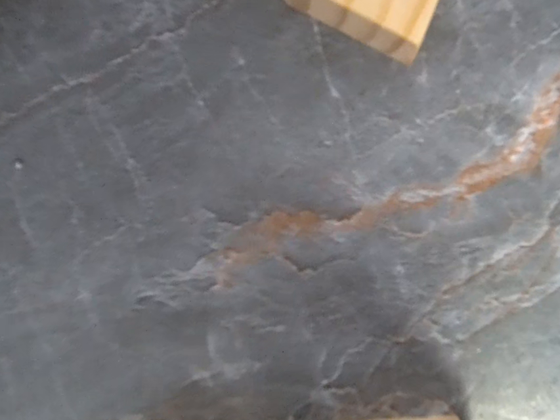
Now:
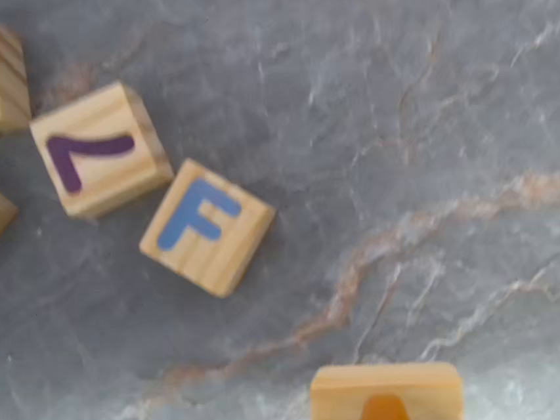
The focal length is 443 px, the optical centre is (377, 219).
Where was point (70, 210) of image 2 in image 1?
out of view
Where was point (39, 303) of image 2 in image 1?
[67, 84]
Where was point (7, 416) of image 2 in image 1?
[12, 255]
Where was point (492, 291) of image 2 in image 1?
out of view
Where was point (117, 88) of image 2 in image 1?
out of view
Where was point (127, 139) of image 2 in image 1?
out of view
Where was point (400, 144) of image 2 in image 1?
out of view
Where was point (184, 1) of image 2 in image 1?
out of view
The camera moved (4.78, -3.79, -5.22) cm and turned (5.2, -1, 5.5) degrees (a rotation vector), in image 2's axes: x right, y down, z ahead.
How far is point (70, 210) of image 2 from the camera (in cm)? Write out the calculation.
Same point in image 1: out of view, so can't triangulate
Estimated depth ~ 13.5 cm
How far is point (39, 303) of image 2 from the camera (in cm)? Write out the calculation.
Same point in image 1: (67, 84)
Lens distortion: small, but non-square pixels can throw off triangulation
Estimated depth ~ 14.7 cm
